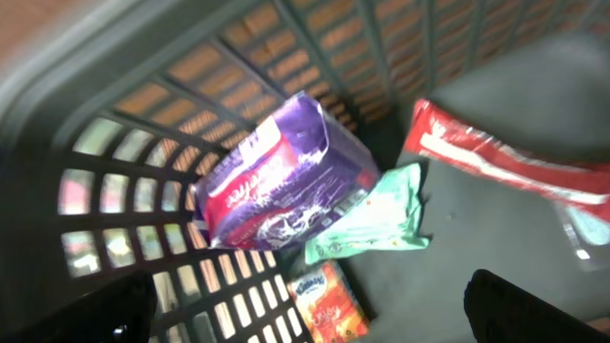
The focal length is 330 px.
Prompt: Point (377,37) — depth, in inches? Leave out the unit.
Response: 7.9

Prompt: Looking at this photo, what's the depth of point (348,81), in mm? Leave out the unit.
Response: 241

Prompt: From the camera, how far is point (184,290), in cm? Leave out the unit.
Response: 22.9

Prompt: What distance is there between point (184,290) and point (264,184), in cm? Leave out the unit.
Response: 9.4

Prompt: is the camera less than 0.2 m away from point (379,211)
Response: No.

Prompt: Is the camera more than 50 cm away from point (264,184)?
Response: No.

